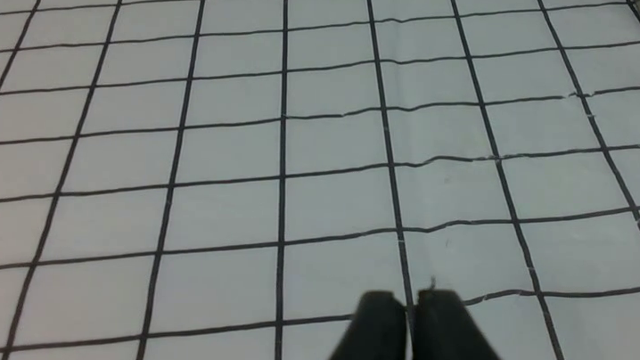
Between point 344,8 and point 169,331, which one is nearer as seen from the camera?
point 169,331

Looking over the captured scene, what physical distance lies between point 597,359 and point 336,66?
0.191 m

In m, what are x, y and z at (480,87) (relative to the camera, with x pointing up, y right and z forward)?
(0.043, 0.075, 0.373)

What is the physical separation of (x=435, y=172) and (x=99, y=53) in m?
0.189

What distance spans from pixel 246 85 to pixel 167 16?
0.264ft

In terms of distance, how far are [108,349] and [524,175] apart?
171 mm

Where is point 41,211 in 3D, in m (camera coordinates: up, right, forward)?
(-0.012, -0.109, 0.330)

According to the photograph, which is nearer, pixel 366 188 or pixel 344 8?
pixel 366 188

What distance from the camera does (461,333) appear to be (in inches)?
3.90

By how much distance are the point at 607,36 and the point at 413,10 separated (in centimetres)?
10.2

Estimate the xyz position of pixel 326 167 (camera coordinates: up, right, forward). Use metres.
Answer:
(0.005, 0.003, 0.336)

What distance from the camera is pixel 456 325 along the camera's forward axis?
0.102m

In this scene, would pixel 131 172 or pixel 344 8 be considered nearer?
pixel 131 172

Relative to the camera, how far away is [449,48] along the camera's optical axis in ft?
1.305

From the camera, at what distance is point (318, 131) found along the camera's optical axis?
0.353 meters

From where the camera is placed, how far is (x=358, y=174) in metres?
0.331

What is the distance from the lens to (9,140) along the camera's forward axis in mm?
367

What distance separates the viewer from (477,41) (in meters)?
0.400

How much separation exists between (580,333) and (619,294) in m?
0.024

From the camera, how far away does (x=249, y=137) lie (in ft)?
1.153

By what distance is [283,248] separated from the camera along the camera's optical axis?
0.308 m
